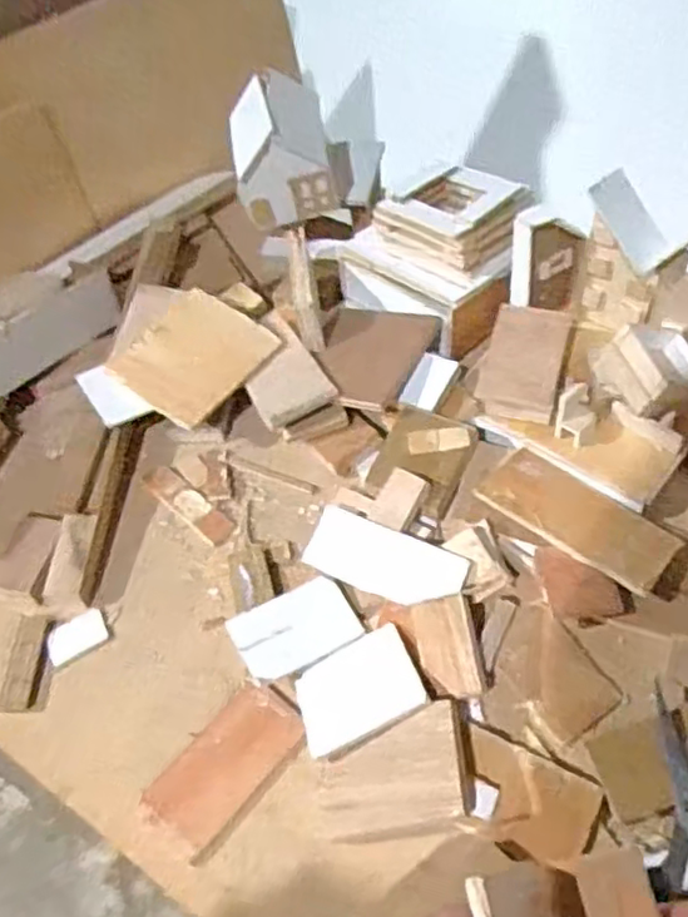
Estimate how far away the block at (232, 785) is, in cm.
46.7
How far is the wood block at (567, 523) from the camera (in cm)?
53.5
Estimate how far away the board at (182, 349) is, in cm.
61.3
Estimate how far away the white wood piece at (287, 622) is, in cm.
50.7
